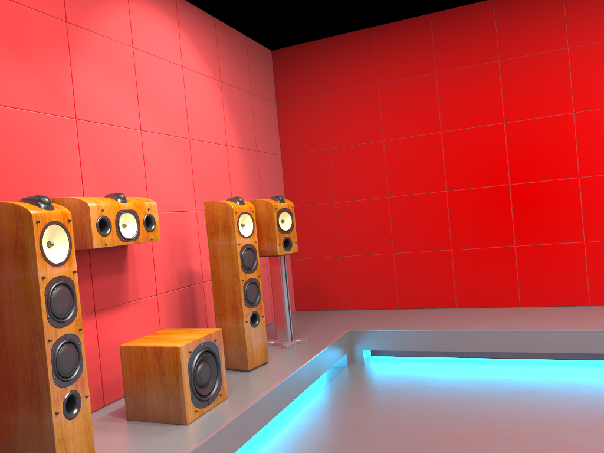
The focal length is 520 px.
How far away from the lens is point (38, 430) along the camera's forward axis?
1.78 m

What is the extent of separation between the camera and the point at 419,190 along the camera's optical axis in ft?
14.8

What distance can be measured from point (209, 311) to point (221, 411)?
1244mm

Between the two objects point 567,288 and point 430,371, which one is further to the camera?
point 567,288

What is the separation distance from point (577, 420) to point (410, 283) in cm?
207

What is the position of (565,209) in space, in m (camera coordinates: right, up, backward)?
(2.05, 0.14, -4.08)

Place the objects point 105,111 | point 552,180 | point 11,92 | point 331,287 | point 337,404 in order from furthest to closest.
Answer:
point 331,287 → point 552,180 → point 337,404 → point 105,111 → point 11,92

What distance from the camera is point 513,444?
7.95 ft

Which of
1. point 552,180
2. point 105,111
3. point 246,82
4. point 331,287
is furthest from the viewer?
point 331,287

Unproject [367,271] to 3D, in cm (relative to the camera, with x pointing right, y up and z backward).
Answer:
(59, -41, -473)

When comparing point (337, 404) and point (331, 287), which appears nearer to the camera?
point (337, 404)

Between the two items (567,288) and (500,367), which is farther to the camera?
(567,288)

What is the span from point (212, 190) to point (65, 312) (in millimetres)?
2059

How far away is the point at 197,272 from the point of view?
3.59 m

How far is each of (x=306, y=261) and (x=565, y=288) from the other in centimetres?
221

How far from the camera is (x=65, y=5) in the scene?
269 centimetres

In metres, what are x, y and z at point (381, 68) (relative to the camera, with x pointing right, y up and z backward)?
(0.70, 1.39, -4.58)

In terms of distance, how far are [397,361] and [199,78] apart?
8.36ft

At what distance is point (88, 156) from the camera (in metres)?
2.76

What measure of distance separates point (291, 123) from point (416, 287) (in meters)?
1.90

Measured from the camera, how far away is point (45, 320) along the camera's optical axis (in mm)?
1770

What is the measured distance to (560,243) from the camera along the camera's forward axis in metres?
4.11

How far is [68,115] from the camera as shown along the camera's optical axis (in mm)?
2655
